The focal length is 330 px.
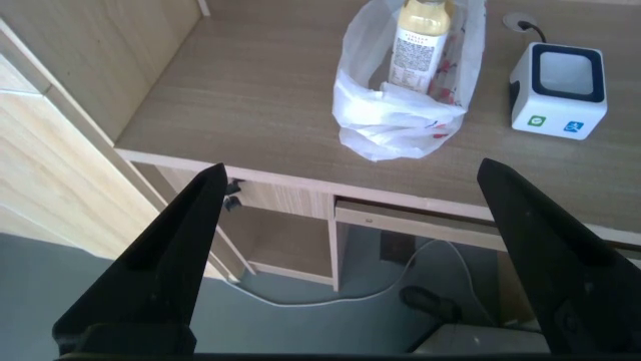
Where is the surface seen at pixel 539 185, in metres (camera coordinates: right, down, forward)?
(0.260, -0.002, 0.389)

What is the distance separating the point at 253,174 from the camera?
411 millimetres

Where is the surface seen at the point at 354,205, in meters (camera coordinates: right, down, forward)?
(0.048, 0.027, 0.475)

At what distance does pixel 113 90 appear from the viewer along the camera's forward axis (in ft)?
1.385

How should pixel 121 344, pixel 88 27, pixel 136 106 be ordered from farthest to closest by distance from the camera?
1. pixel 136 106
2. pixel 88 27
3. pixel 121 344

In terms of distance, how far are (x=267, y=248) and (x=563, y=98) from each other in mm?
758

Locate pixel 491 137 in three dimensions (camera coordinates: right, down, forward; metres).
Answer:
(0.222, -0.063, 0.426)

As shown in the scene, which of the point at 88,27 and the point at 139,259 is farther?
the point at 88,27

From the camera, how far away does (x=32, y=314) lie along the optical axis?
1.053 m

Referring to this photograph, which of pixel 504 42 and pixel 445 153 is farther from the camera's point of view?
pixel 504 42

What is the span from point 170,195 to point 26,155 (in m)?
0.203

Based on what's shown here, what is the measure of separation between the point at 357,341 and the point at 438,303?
25.5 centimetres

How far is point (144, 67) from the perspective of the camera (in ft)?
1.539

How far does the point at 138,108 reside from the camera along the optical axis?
0.468 m

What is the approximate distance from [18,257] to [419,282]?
54.66 inches

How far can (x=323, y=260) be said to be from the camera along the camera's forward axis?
0.915 metres

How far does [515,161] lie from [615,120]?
16.9 cm

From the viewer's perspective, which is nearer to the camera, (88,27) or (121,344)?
(121,344)

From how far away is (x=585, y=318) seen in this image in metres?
0.077

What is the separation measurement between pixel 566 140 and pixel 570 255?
1.416ft

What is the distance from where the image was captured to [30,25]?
12.30 inches

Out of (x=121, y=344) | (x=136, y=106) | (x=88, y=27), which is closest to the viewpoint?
(x=121, y=344)

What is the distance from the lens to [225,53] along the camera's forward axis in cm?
52.8
